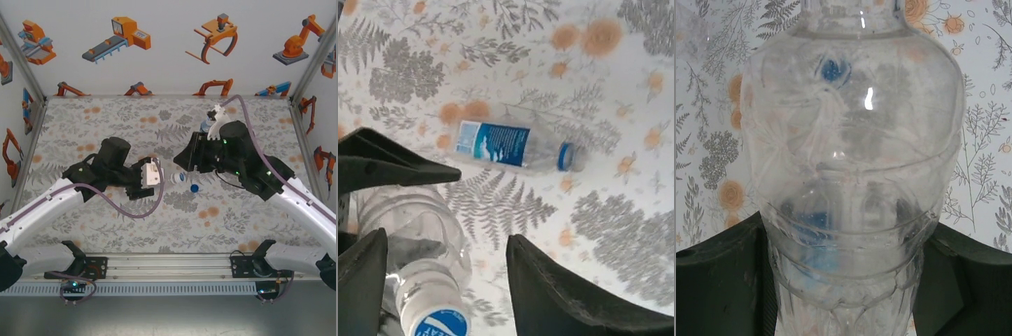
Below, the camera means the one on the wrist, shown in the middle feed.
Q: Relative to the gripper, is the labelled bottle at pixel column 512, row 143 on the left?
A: No.
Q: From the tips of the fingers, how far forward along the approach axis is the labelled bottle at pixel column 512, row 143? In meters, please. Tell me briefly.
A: Roughly 0.214 meters ahead of the tips.
